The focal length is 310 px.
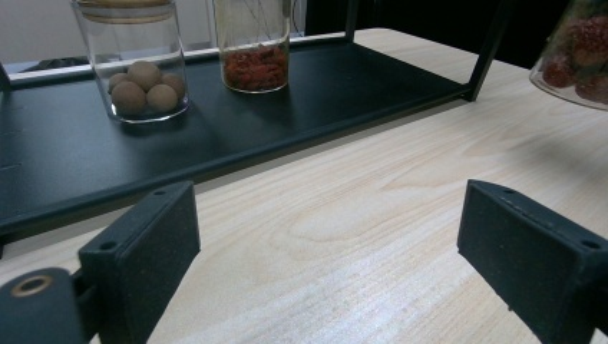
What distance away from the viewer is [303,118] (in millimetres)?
255

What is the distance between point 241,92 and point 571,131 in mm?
303

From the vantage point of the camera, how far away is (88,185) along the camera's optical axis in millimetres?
175

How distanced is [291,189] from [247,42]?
14.4cm

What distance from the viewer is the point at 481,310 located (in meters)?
0.137

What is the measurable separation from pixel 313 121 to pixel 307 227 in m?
0.108

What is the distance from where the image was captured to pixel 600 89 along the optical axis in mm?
190

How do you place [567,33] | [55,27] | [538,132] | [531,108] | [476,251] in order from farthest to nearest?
[55,27], [531,108], [538,132], [567,33], [476,251]

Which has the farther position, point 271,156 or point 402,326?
point 271,156

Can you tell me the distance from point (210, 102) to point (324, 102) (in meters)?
0.101

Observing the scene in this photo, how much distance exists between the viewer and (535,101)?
1.093 feet

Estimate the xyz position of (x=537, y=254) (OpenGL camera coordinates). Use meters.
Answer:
(0.048, -0.017, -0.063)

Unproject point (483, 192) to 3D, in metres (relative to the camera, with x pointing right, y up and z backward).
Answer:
(0.044, -0.005, -0.076)

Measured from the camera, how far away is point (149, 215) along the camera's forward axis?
0.076m

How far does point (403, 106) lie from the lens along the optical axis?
0.270 m

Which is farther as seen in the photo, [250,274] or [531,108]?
[531,108]

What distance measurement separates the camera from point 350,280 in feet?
0.478
